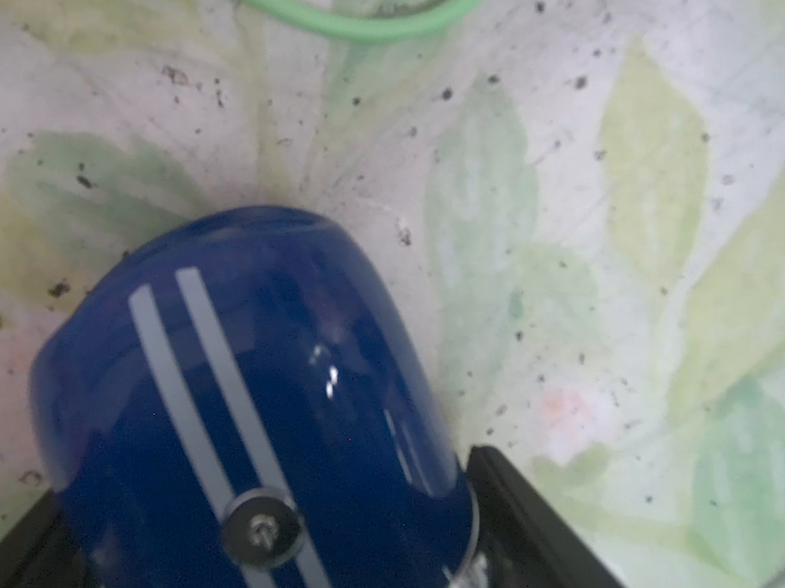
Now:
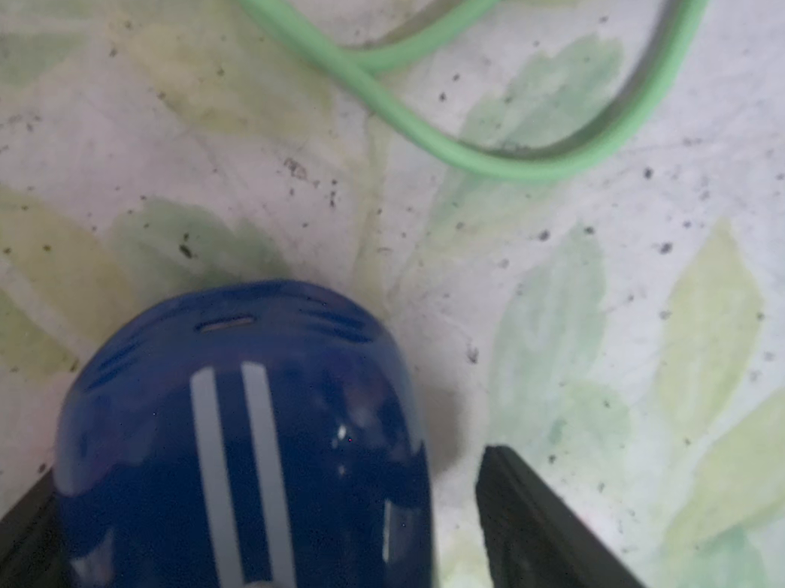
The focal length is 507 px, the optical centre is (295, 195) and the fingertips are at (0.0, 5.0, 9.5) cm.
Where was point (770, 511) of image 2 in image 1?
[779, 354]
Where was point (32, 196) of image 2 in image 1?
out of view
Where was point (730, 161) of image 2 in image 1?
out of view
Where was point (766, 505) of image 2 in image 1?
[772, 348]
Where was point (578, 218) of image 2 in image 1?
[478, 68]
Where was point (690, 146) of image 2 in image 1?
out of view
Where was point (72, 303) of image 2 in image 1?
out of view
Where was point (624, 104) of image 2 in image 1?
out of view
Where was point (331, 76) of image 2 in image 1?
out of view
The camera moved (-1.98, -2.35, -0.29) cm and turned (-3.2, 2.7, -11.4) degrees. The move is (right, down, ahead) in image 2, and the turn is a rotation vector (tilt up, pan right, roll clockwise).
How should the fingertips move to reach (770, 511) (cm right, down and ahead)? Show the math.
In image 1: (779, 354)
Lens distortion: small, but non-square pixels can throw off triangulation
Depth ≈ 11.5 cm
Right of the camera ≈ 10.8 cm
Down from the camera ≈ 6.8 cm
From the fingertips = (right, down, depth) − fingertips = (10.8, 6.8, 11.5) − (0.0, 5.0, 9.5) = (10.8, 1.8, 2.0) cm
Between the fingers? no
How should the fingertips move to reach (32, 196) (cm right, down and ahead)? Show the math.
In image 1: out of view, so can't triangulate
Depth ≈ 8.3 cm
Right of the camera = (x − centre x) × depth / focal length = (32 − 295) × 8.3 / 507 = -4.3 cm
Down from the camera = (y − centre y) × depth / focal length = (196 − 195) × 8.3 / 507 = 0.0 cm
From the fingertips = (right, down, depth) − fingertips = (-4.3, 0.0, 8.3) − (0.0, 5.0, 9.5) = (-4.3, -5.0, -1.2) cm
Between the fingers? no
